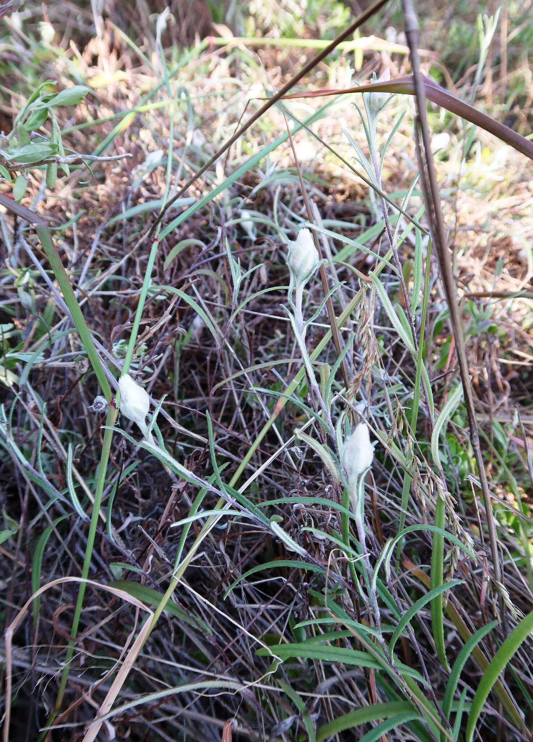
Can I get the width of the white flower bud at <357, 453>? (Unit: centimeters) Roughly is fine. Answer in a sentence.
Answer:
In reality, the white flower bud at <357, 453> is 1 centimeter wide.
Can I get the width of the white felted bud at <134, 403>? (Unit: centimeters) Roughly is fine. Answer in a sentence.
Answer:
In reality, the white felted bud at <134, 403> is 1 centimeter wide.
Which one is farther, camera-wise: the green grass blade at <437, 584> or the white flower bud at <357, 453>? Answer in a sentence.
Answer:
Between the white flower bud at <357, 453> and the green grass blade at <437, 584>, the one that lies farther from the camera is the green grass blade.
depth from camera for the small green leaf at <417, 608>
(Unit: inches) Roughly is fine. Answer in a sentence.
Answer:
From the lens, the small green leaf at <417, 608> is about 8 inches away.
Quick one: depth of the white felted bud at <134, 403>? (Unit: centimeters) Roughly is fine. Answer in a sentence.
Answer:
The white felted bud at <134, 403> lies at roughly 20 centimeters from the camera.
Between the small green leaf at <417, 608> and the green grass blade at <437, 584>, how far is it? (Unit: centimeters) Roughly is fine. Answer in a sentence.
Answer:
The straight-line distance between the green grass blade at <437, 584> and the small green leaf at <417, 608> is 3 centimeters.
